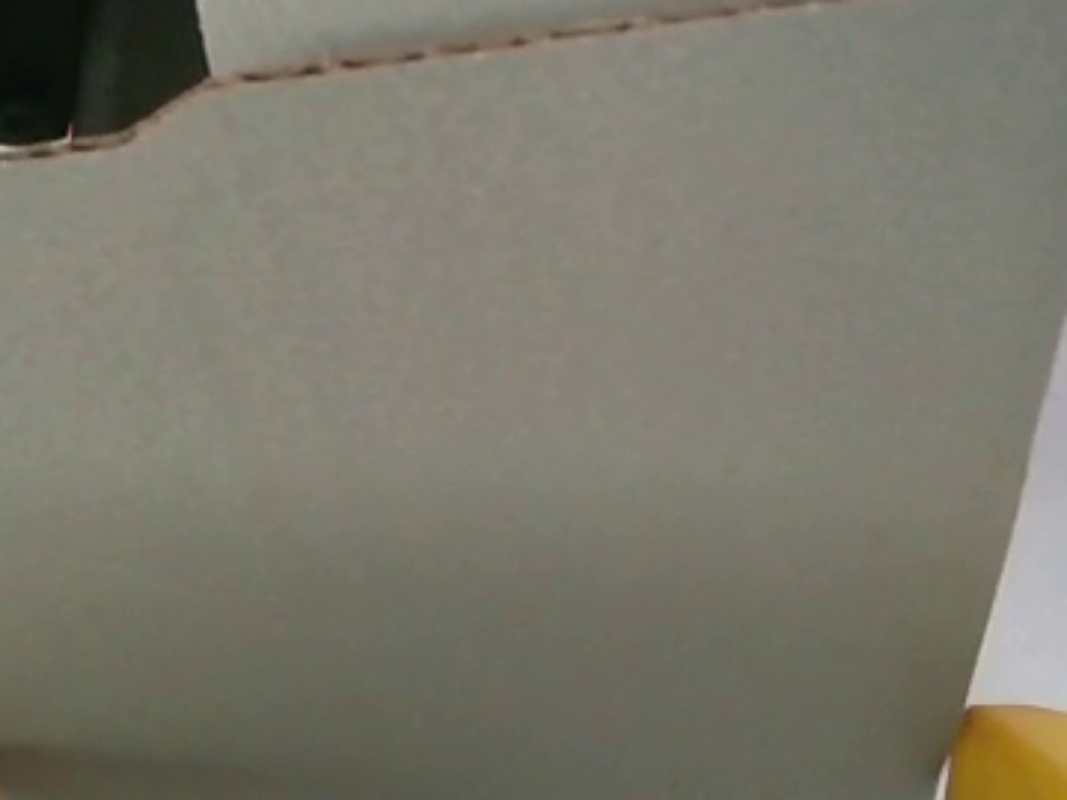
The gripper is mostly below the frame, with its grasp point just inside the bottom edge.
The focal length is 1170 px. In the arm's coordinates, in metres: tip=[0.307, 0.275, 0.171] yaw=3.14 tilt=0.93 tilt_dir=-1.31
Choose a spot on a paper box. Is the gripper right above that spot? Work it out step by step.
Paper box: pixel (373, 518)
Where the gripper would land: (449, 778)
Offset right in the picture ≈ 0.004 m
Offset up in the picture ≈ 0.014 m
Picture right, in the arm's axes = (cos(yaw), sin(yaw)) = (cos(3.14), sin(3.14)) = (-1.000, 0.002)
Picture up, in the arm's axes = (-sin(yaw), cos(yaw)) = (-0.002, -1.000)
Move = offset right × picture right + offset up × picture up = 0.004 × (-1.000, 0.002) + 0.014 × (-0.002, -1.000) = (-0.004, -0.014) m
New position = tip + move = (0.307, 0.275) + (-0.004, -0.014) = (0.303, 0.261) m
Distance to move = √((-0.004)² + (-0.014)²) = 0.015 m
Lined up (within 0.02 m)? 0.015 < 0.02, so yes
